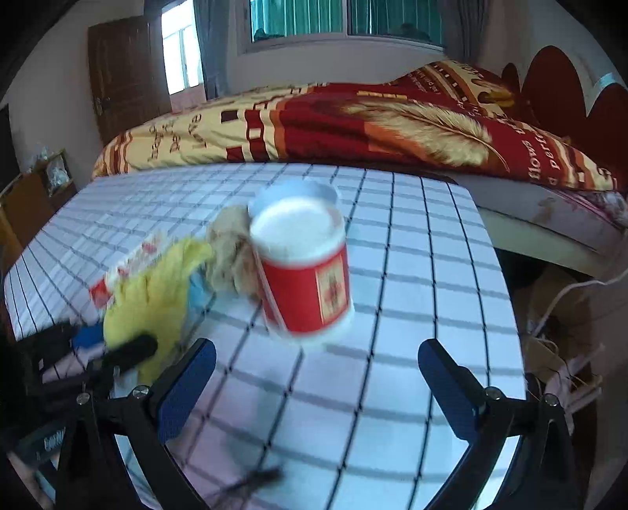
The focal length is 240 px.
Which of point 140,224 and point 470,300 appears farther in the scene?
point 140,224

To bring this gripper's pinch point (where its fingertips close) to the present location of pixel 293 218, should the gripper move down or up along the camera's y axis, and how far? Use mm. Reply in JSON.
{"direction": "up", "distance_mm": 66}

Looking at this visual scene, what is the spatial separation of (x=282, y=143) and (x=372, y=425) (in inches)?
18.24

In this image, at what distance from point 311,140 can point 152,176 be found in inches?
15.60

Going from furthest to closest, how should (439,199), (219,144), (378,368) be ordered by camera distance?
(219,144), (439,199), (378,368)

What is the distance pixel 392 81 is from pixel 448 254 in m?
1.730

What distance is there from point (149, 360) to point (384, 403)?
6.37 inches

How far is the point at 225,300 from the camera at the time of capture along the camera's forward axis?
0.195 meters

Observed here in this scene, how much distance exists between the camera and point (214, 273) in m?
0.176

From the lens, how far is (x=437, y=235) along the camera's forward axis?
0.787 ft

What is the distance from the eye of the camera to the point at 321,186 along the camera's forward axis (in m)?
0.225

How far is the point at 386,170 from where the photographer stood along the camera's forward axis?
0.369m

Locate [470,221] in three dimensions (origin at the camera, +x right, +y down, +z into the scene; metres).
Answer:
(0.195, -0.063, 0.258)

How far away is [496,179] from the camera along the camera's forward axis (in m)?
0.356

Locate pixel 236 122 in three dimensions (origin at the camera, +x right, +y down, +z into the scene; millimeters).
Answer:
(-172, -316, 425)

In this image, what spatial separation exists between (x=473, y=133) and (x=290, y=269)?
46.1 centimetres

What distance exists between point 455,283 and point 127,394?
29.7 cm

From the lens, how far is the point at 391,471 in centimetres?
9.7

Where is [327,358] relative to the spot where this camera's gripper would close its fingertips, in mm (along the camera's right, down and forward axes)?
(6, 23, 26)

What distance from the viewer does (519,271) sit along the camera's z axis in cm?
66.2

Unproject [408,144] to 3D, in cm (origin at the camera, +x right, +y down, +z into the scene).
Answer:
(16.1, -22.0, 36.0)

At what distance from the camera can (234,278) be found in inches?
6.98

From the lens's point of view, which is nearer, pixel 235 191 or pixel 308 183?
pixel 308 183

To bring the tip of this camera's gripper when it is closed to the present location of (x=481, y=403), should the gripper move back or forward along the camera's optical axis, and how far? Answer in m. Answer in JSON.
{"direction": "back", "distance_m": 0.072}

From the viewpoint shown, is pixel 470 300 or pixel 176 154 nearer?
pixel 470 300

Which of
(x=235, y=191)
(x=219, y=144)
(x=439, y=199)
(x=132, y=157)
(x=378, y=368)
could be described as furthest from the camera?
(x=132, y=157)

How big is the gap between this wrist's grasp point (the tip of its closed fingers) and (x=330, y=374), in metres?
0.036
